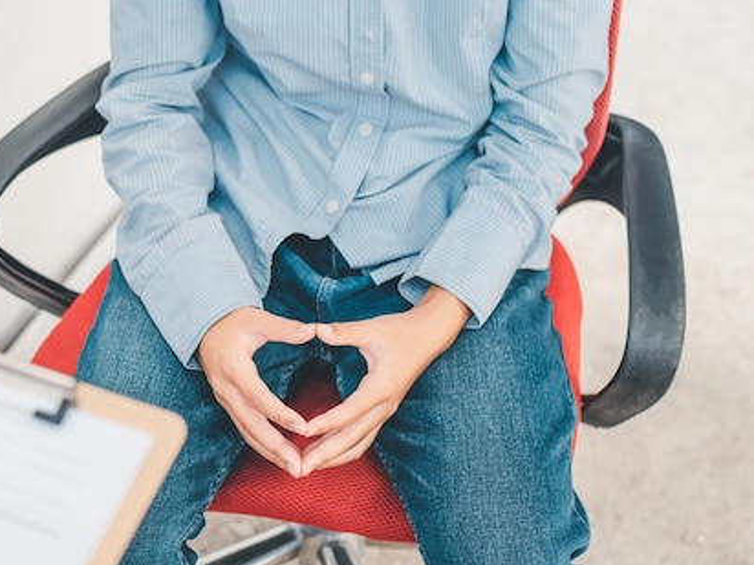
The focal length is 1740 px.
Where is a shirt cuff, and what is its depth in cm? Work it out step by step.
Position in the image: (478, 255)
Edges: (409, 300), (535, 220)
Size in the image = sqrt((535 - 409)^2 + (300 - 220)^2) = 149 px
True size: about 12.3 cm
Distance from the camera = focal length * true size / size in the image = 1740 * 12.3 / 149 = 143.6 cm
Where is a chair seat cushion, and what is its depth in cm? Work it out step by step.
Position in the image: (332, 487)
Edges: (39, 362), (577, 395)
Size in the image = sqrt((577 - 39)^2 + (395 - 362)^2) = 539 px
True size: about 44.4 cm
Distance from the camera = focal length * true size / size in the image = 1740 * 44.4 / 539 = 143.3 cm
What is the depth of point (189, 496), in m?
1.413
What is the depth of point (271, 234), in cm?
149.0
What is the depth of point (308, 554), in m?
1.894
